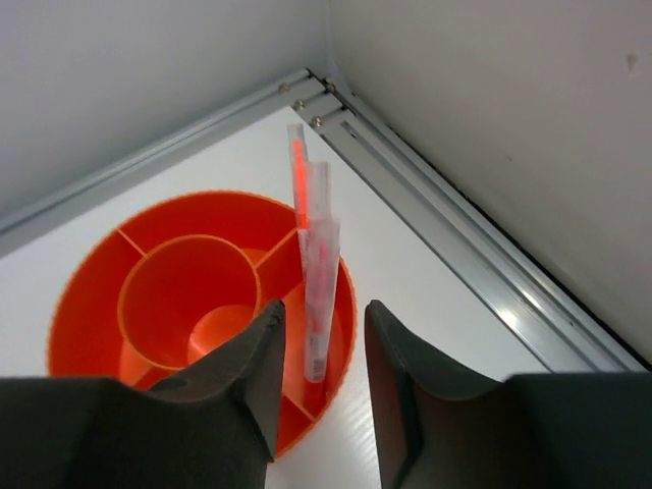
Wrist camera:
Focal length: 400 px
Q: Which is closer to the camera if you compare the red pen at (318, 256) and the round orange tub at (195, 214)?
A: The red pen.
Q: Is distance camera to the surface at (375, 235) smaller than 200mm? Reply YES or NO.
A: NO.
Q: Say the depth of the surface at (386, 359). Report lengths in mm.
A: 95mm.
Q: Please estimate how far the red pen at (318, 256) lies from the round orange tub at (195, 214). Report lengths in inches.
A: 3.3in.
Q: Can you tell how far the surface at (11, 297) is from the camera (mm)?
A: 297mm.
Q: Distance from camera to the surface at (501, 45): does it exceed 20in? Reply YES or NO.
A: NO.
